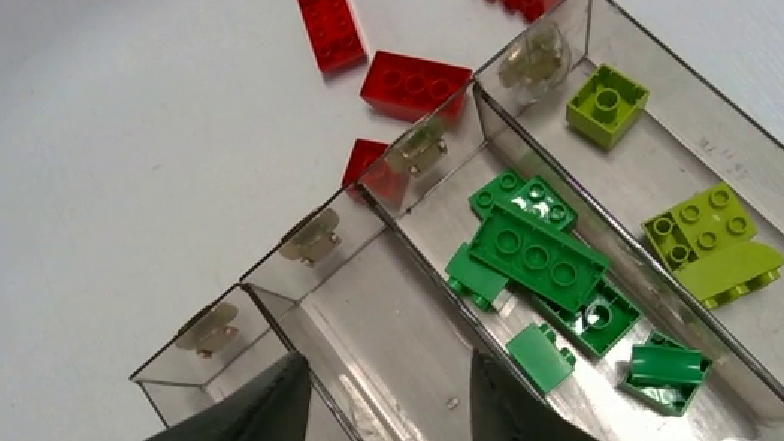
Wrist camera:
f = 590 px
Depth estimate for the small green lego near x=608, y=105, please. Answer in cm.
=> 33.2 centimetres
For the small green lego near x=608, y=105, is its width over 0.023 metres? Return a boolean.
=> True
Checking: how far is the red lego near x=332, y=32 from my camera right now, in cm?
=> 37.8 centimetres
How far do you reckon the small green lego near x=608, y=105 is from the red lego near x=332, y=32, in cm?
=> 18.2 centimetres
